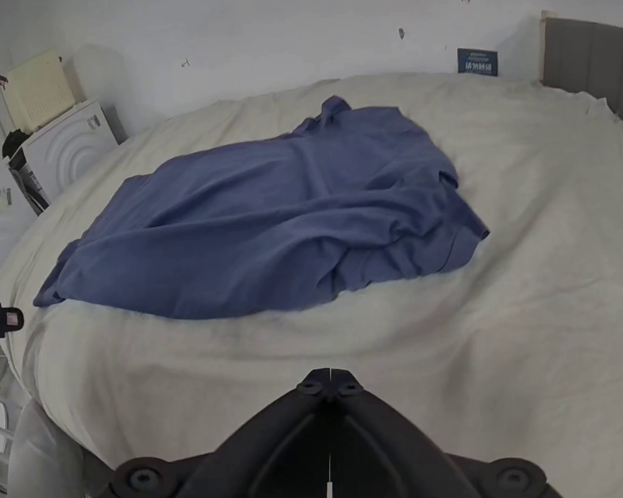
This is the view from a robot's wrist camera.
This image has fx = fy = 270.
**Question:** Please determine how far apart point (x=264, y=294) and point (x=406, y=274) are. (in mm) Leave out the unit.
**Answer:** 112

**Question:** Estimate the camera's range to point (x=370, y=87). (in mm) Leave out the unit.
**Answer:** 667

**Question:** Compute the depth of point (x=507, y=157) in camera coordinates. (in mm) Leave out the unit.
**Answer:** 283

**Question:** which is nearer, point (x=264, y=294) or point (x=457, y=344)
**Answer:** point (x=457, y=344)

